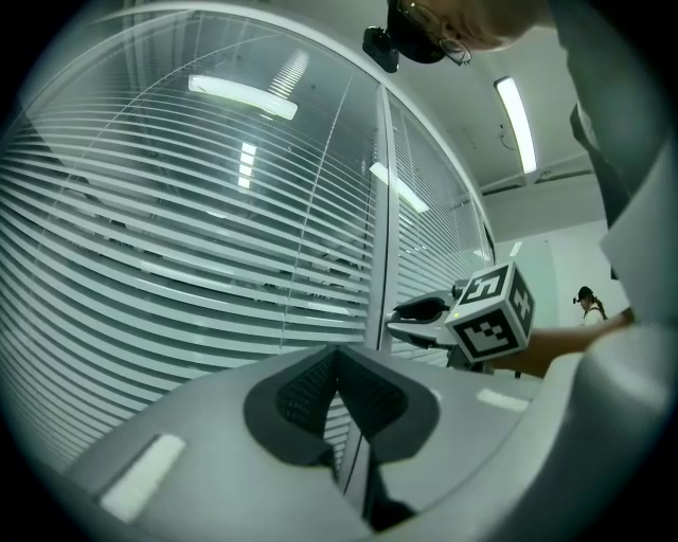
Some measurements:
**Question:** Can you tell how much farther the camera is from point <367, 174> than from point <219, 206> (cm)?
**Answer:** 17.2 cm.

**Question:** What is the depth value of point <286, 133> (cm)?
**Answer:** 24.5 cm.

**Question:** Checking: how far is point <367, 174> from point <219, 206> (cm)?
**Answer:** 32.1 cm.

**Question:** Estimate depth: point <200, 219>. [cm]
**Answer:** 16.2 cm.

